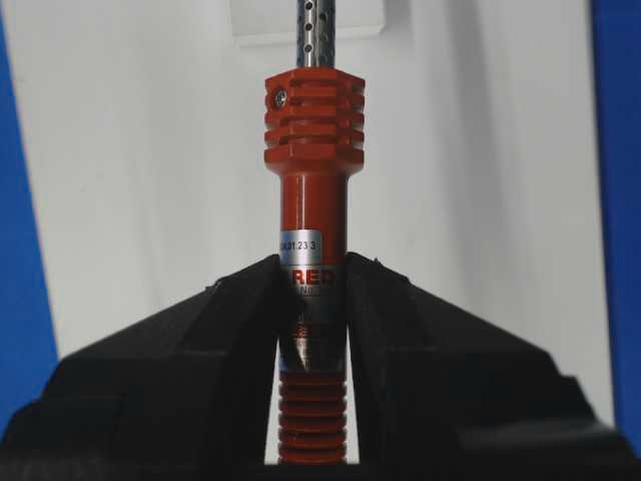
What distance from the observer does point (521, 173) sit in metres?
0.27

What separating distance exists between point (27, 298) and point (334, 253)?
15.9 centimetres

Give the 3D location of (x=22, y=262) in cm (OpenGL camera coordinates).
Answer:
(-11.6, -0.5, -25.7)

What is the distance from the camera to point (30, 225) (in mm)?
255

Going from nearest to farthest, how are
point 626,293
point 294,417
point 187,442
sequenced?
1. point 187,442
2. point 294,417
3. point 626,293

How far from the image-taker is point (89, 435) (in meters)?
0.07

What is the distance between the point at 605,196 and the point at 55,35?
0.23 metres

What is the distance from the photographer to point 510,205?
0.27 metres

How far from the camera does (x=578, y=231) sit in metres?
0.27

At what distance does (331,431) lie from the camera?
0.15 metres

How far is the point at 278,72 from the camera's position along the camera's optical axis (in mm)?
256

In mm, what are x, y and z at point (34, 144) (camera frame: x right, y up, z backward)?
(-108, 40, -249)

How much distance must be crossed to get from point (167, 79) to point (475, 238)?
138mm

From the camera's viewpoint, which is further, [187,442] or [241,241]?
[241,241]

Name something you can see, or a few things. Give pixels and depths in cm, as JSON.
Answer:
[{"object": "soldering iron", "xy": [312, 191], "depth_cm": 15.3}]

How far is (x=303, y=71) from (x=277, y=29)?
0.10 metres

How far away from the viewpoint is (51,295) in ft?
0.83

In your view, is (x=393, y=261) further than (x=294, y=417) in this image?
Yes
